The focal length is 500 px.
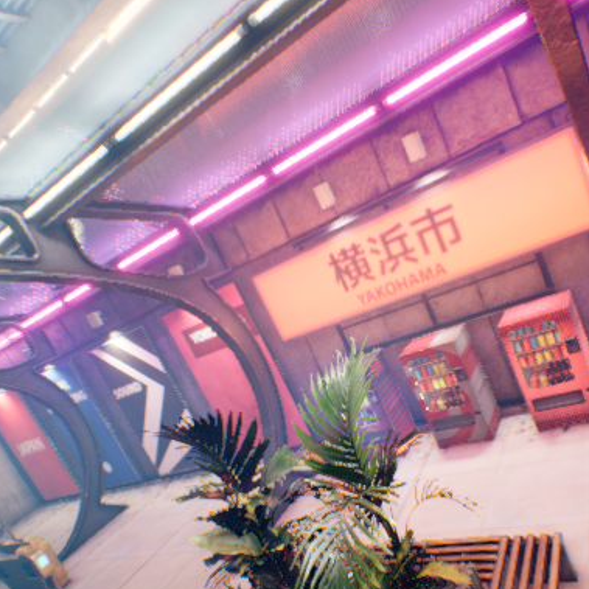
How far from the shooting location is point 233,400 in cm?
1280

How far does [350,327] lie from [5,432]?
50.7ft

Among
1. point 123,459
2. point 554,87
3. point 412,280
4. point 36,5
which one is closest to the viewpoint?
point 554,87

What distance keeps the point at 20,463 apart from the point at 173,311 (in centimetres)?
1196

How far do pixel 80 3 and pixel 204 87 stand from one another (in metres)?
14.5

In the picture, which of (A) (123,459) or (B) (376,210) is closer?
(B) (376,210)

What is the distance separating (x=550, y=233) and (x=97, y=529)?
13.7 metres

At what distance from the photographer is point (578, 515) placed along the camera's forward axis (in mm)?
5732

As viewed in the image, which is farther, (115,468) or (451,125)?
(115,468)

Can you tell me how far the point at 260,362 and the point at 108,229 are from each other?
18.4ft

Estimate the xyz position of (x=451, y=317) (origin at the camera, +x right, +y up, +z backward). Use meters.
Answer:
(3.06, -0.48, -9.40)

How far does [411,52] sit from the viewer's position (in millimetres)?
8582

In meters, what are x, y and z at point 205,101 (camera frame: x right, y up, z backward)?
(-0.94, 2.07, -5.96)

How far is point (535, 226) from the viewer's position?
798 centimetres

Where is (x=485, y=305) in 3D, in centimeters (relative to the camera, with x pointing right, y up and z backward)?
(358, -23, -900)

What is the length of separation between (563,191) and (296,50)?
5.53 metres

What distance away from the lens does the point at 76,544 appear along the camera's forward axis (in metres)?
13.3

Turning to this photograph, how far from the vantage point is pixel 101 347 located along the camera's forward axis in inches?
581

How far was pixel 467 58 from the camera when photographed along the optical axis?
7287 millimetres

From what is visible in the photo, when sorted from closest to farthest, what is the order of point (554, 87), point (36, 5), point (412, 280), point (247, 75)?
point (247, 75) → point (554, 87) → point (412, 280) → point (36, 5)

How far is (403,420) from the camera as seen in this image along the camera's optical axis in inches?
391

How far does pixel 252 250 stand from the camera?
36.9ft

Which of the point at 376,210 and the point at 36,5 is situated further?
the point at 36,5
